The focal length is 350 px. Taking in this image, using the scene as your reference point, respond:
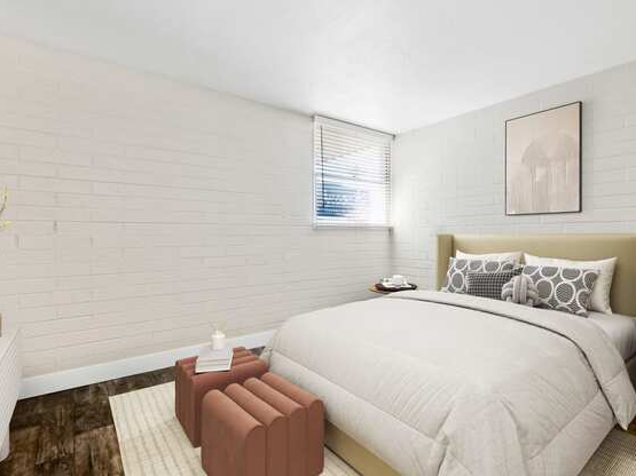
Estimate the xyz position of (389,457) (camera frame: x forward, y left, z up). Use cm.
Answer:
(143, -30, -91)

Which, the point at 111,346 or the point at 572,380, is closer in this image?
the point at 572,380

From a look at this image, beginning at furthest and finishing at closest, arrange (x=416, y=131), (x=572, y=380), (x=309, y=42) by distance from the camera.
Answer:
(x=416, y=131) → (x=309, y=42) → (x=572, y=380)

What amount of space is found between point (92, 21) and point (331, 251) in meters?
2.89

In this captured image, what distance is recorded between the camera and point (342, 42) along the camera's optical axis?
8.03 ft

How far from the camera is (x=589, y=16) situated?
2.08m

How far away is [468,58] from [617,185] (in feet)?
5.15

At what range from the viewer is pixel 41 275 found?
8.52 feet

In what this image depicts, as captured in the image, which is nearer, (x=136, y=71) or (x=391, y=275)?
(x=136, y=71)

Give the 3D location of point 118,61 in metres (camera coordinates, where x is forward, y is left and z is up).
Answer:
(2.82, 1.56, 1.39)

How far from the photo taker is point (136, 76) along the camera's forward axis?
2967 mm

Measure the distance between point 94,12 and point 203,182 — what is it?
1.42 meters

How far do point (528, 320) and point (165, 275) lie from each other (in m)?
2.78

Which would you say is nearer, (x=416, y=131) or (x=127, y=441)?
(x=127, y=441)

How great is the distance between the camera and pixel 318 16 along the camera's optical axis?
85.5 inches

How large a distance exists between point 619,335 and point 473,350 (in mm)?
1395

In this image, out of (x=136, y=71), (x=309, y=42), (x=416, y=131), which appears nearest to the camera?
(x=309, y=42)

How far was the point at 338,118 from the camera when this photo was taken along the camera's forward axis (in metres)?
4.04

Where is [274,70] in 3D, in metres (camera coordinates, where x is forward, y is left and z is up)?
(2.90, 0.35, 1.39)

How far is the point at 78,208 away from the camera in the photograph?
2.72 m

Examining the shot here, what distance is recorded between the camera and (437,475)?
1242 millimetres

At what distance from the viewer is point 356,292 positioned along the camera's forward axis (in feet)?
14.3

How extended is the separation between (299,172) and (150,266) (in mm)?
1789
